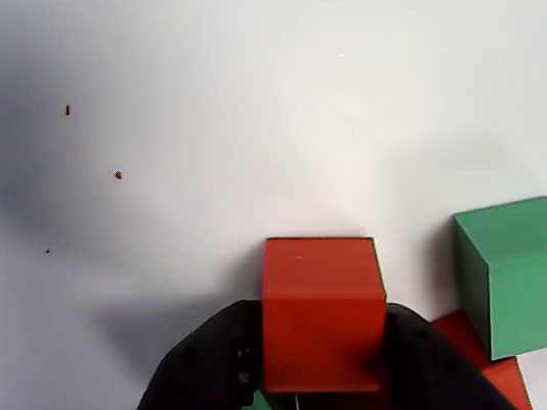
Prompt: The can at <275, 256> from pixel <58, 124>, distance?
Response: This image doesn't seem to have a can in it.

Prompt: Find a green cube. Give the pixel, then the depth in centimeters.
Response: <527, 271>, 8.9 cm

